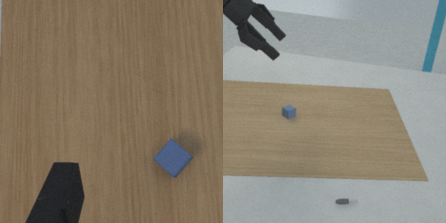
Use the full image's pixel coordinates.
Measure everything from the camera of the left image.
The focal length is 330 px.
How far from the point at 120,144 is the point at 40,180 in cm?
9.4

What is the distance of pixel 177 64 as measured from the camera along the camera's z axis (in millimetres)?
342

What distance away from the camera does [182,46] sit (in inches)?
13.55

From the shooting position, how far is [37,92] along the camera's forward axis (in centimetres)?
38.0

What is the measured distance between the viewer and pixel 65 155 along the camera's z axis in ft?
1.168

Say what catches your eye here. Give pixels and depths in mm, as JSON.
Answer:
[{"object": "block", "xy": [173, 158], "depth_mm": 298}]

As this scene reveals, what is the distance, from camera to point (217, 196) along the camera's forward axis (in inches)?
11.98

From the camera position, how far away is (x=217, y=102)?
32.2 cm

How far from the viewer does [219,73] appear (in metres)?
0.327

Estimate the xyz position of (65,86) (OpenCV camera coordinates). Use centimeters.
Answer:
(-5.0, -2.8, 37.2)

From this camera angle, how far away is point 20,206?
35.8 centimetres

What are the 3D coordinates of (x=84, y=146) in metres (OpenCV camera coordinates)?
(-0.028, 0.037, 0.352)
